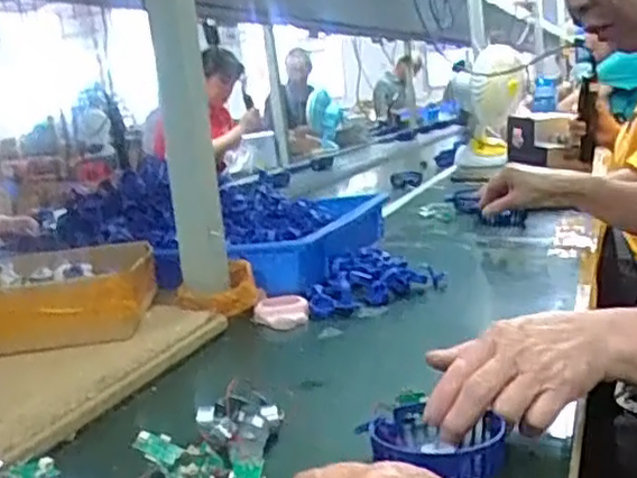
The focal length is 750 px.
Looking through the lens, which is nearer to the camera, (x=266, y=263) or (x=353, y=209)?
(x=266, y=263)

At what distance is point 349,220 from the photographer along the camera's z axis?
1029mm

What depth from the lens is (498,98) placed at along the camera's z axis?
1740mm

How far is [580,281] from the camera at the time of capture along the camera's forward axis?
0.925 m

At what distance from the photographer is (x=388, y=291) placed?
88.8cm

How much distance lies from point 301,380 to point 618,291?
84.3 cm

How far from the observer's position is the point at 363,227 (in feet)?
3.589

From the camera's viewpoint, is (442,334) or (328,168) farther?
(328,168)

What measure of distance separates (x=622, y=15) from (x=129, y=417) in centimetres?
61.4

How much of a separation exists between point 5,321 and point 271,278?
304mm

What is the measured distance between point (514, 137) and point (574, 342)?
116.6 centimetres

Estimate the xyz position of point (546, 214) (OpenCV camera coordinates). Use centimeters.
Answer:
(37.2, -3.9, 122.6)

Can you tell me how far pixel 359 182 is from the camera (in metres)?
2.536

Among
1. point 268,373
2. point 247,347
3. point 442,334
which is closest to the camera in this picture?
point 268,373

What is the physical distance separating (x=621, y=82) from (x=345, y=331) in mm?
1762

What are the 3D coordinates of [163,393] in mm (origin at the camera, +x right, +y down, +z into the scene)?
(-138, 137, 671)

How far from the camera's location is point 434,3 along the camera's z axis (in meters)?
1.774

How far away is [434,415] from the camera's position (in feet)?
1.766

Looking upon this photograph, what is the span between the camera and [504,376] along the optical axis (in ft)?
1.716

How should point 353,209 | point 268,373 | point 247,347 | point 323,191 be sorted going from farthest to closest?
point 323,191, point 353,209, point 247,347, point 268,373

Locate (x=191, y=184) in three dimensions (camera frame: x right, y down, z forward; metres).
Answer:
(-0.139, -0.059, 0.823)

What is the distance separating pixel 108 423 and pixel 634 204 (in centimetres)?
75.5

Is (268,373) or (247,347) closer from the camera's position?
(268,373)
